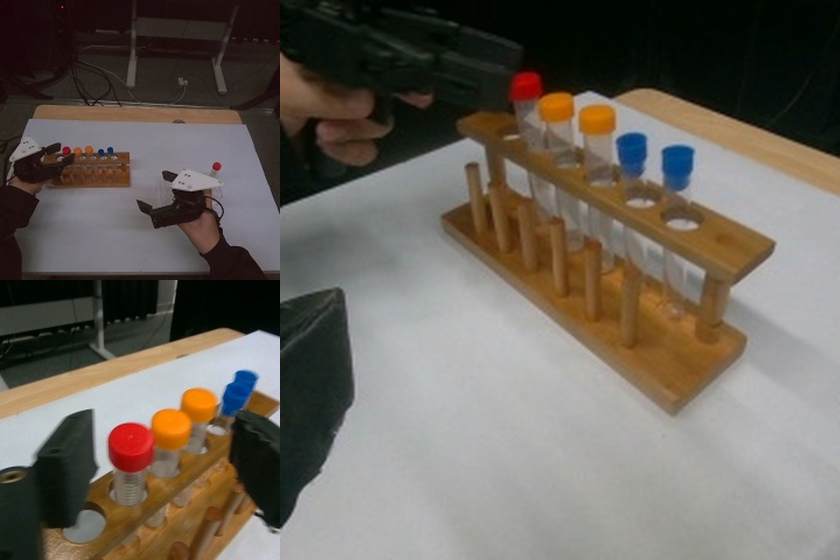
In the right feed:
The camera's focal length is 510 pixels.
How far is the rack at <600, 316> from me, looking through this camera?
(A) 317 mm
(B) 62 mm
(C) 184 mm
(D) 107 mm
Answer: A
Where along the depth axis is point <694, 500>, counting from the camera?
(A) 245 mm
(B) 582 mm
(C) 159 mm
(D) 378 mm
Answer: A
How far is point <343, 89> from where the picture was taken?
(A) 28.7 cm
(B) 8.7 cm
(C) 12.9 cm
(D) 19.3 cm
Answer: A
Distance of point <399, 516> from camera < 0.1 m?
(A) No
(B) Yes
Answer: A
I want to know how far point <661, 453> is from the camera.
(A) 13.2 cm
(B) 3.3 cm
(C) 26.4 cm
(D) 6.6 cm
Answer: C
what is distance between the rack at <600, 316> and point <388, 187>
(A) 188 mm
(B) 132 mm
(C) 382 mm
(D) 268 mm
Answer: D
